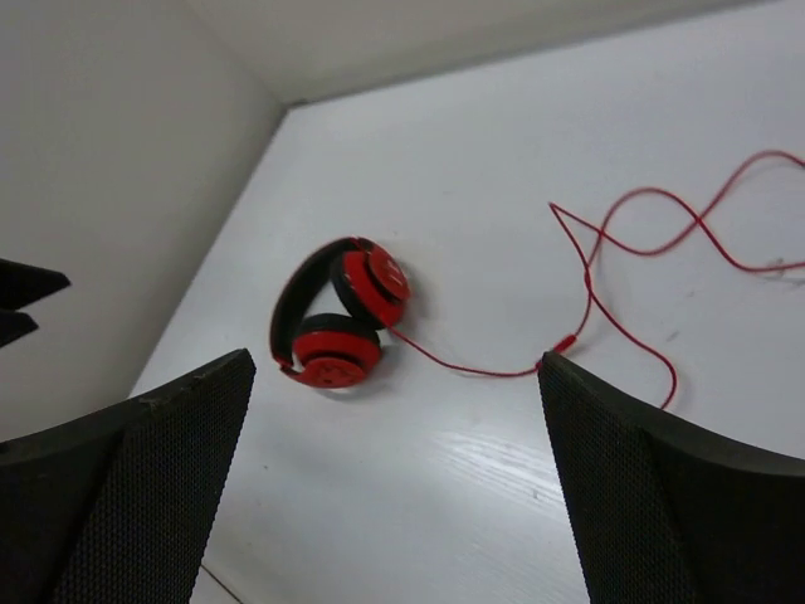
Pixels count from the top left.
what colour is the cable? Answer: The cable is red.
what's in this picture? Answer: A pair of red and black headphones with a red cable lies on a white surface, seen between two dark gripper fingers.
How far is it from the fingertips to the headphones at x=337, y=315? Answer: The distance separating the headphones at x=337, y=315 from the fingertips is 337 millimetres.
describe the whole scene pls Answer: Over-ear headphones lie on a plain white surface at left of centre, with their thin cable trailing off in loose loops to the right. Two dark, textured gripper fingers come in from the bottom corners. A pale wall runs along the back and left, and a dark object pokes in at the left edge.
